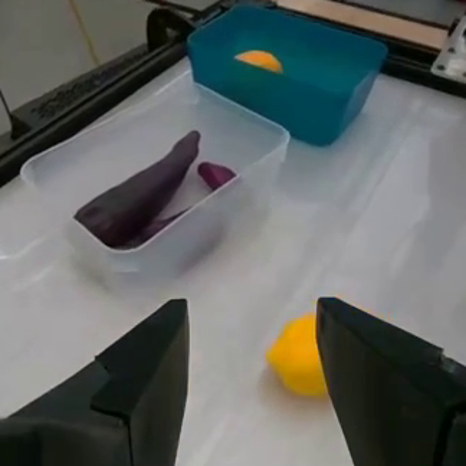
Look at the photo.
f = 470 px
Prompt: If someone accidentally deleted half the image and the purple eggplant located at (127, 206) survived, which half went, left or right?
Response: right

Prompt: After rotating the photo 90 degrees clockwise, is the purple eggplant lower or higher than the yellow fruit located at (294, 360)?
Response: higher

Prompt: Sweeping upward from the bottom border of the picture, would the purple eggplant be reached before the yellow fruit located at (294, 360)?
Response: no

